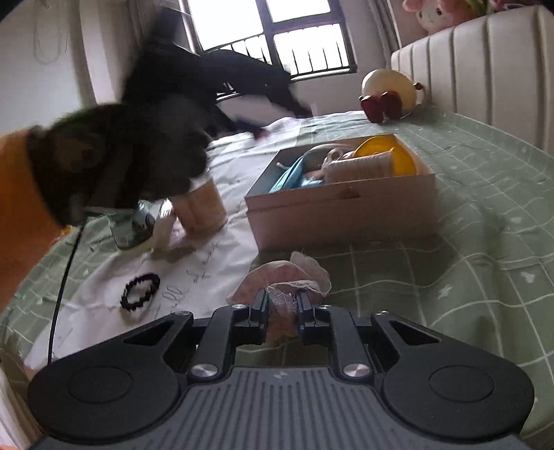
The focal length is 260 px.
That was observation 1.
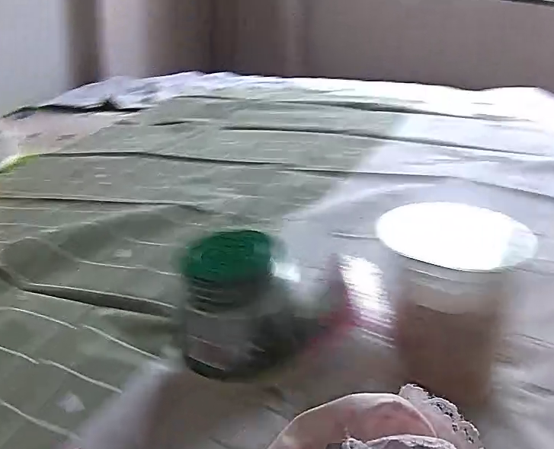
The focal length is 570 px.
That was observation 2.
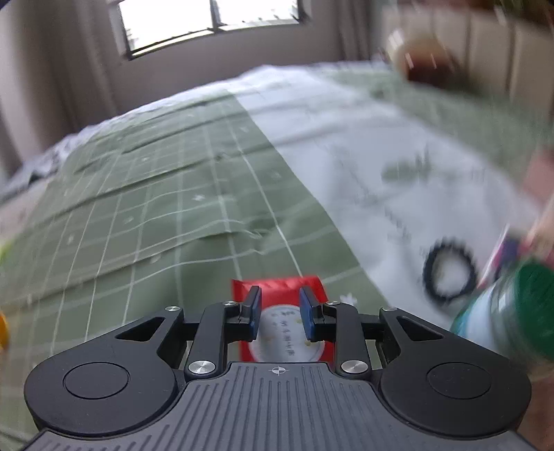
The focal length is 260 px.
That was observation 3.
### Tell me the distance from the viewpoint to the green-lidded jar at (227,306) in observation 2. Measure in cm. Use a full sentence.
The green-lidded jar at (227,306) in observation 2 is at a depth of 32.5 cm.

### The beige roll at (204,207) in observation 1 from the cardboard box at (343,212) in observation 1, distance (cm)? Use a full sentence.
The cardboard box at (343,212) in observation 1 lies at a distance from the beige roll at (204,207) in observation 1 of about 20.1 cm.

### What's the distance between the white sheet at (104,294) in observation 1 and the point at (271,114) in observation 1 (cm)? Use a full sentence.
As the crow flies, the white sheet at (104,294) in observation 1 to the point at (271,114) in observation 1 is 216.3 cm.

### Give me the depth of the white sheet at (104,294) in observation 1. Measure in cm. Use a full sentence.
The distance from the camera to the white sheet at (104,294) in observation 1 is 27.6 cm.

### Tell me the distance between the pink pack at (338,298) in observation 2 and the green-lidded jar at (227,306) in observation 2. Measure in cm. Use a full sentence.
As the crow flies, the pink pack at (338,298) in observation 2 to the green-lidded jar at (227,306) in observation 2 is 6.8 cm.

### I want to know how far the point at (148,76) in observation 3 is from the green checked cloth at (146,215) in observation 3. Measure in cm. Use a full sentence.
A string stretched from the point at (148,76) in observation 3 to the green checked cloth at (146,215) in observation 3 would measure 176.2 cm.

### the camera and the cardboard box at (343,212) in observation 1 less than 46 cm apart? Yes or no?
Yes

